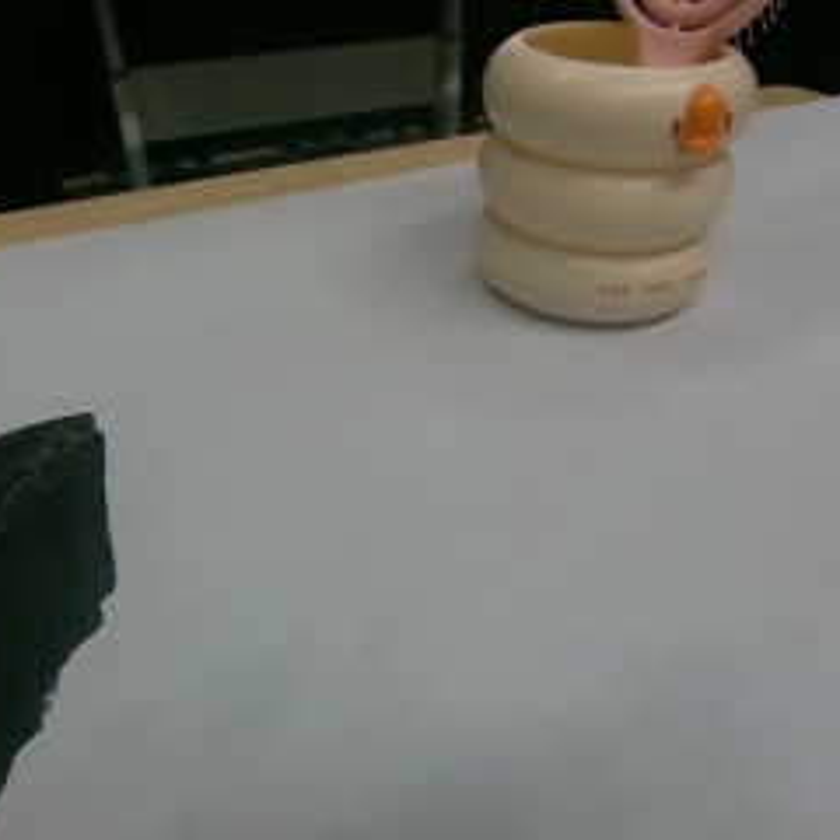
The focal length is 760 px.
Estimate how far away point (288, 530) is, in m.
0.22
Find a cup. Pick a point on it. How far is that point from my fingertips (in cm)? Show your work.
Where the fingertips would meet: at (478, 471), depth: about 11.4 cm
Cup: at (600, 166), depth: about 27.3 cm
Ahead = object depth - fingertip depth = 27.3 - 11.4 = 15.9 cm
Right of the fingertips: about 5.8 cm
Down from the fingertips: about -9.9 cm
Straight-line distance = sqrt(ahead^2 + right^2 + down^2) = sqrt(15.9^2 + 5.8^2 + (-9.9)^2) = 19.6 cm
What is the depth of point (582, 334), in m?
0.31
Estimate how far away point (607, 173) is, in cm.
27.5
